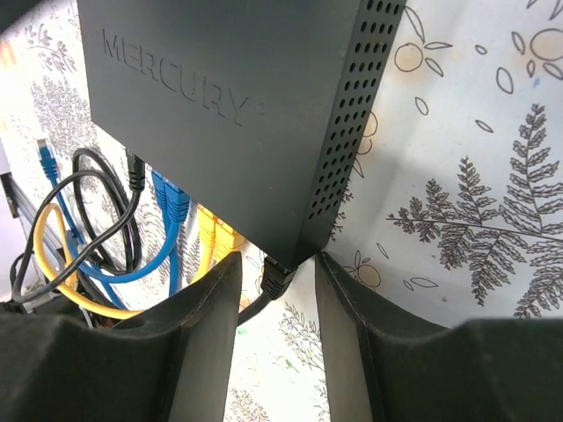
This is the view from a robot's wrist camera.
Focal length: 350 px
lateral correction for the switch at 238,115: left
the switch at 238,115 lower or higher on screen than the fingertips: higher
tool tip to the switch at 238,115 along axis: 0.023 m
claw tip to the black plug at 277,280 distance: 0.010 m
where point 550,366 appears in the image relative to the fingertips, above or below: below
